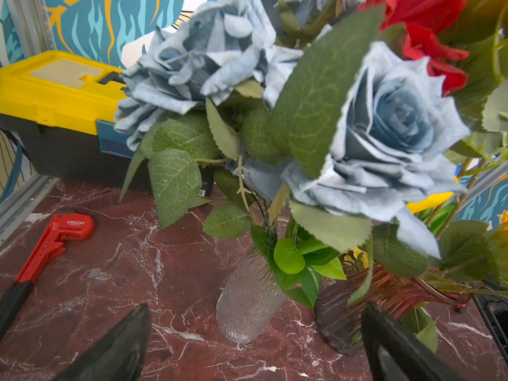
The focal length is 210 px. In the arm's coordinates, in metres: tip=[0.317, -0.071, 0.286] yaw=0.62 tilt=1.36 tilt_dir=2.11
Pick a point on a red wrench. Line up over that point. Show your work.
Red wrench: at (50, 241)
Going straight down, the gripper lands: below the image
Offset right in the image ≈ -0.237 m
Offset up in the image ≈ 0.162 m
Image right, in the arm's axes = (cos(yaw), sin(yaw)) = (cos(0.62), sin(0.62)) = (0.814, 0.581)
Image up, in the arm's axes = (-sin(yaw), cos(yaw)) = (-0.581, 0.814)
Move = offset right × image right + offset up × image up = -0.237 × (0.814, 0.581) + 0.162 × (-0.581, 0.814) = (-0.287, -0.006) m
New position = tip + move = (0.317, -0.071) + (-0.287, -0.006) = (0.030, -0.077) m
Distance to move = √((-0.287)² + (-0.006)²) = 0.287 m
Already lined up (within 0.02 m)? 0.287 ≥ 0.02, so no
